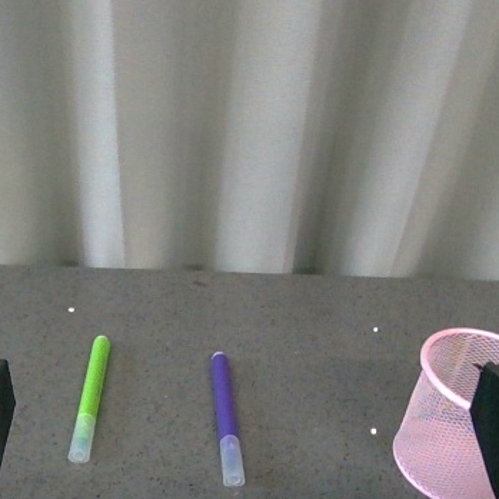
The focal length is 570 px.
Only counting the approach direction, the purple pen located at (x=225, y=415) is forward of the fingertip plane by 0.256 m.
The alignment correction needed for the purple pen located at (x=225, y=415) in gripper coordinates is 0.023 m right and 0.260 m down.
